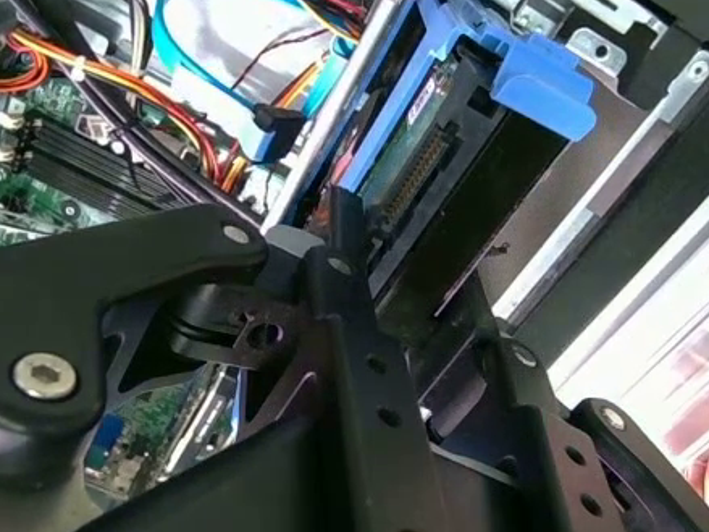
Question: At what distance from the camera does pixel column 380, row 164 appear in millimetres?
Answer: 154 mm

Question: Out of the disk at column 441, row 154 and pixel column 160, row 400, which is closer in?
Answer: the disk at column 441, row 154

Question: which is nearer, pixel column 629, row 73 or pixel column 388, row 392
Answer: pixel column 388, row 392

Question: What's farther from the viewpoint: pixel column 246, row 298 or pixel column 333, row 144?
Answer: pixel column 333, row 144

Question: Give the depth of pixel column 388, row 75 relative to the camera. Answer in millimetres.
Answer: 184 mm

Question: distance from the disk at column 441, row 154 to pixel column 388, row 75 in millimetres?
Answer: 60 mm

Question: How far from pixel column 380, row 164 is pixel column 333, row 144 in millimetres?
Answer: 51 mm

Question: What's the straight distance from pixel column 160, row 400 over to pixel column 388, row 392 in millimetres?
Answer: 383 mm

